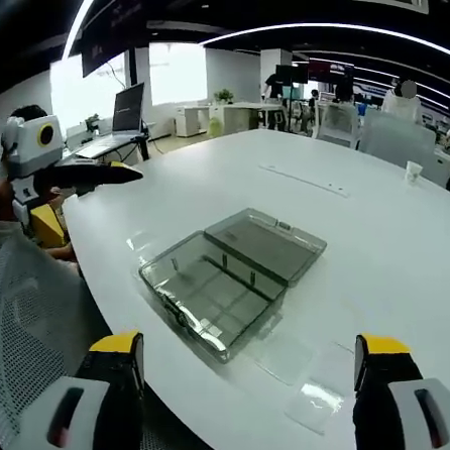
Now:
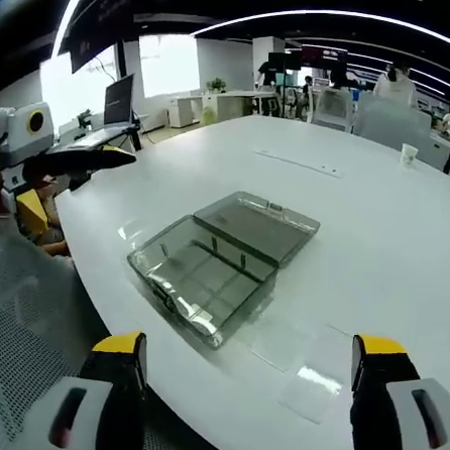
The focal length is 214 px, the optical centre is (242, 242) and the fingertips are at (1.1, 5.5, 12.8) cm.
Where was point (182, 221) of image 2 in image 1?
[193, 237]
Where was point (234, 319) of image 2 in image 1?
[244, 335]
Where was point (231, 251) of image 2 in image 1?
[241, 268]
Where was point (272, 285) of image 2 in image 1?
[280, 302]
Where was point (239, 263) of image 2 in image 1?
[249, 281]
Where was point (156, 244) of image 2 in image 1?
[167, 259]
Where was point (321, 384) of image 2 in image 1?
[324, 400]
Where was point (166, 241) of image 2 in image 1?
[177, 256]
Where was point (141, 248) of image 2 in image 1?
[152, 262]
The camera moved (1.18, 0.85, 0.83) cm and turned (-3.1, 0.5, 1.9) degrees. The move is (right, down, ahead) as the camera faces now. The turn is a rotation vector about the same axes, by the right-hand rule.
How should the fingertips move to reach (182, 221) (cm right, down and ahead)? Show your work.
In image 1: (193, 237)
Lens distortion: small
With the camera's turn undone = (193, 237) rotated by (3.1, -0.5, -1.9) degrees = (191, 227)
Disparity in x = 191 - 182 = 9 px, too small to triangulate
Depth by eye ~ 30.8 cm
Right of the camera ~ -9.0 cm
Down from the camera ~ -3.1 cm
Offset = (right, down, depth) - fingertips = (-9.0, -3.1, 30.8) - (1.1, 5.5, 12.8) = (-10.1, -8.6, 18.0) cm
Would the fingertips close on that exact spot? no
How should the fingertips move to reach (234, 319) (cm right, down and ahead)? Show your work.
In image 1: (244, 335)
Lens distortion: too large to triangulate
Depth by eye ~ 20.6 cm
Right of the camera ~ -0.8 cm
Down from the camera ~ 7.8 cm
Offset = (right, down, depth) - fingertips = (-0.8, 7.8, 20.6) - (1.1, 5.5, 12.8) = (-1.9, 2.3, 7.8) cm
Would the fingertips close on that exact spot? no
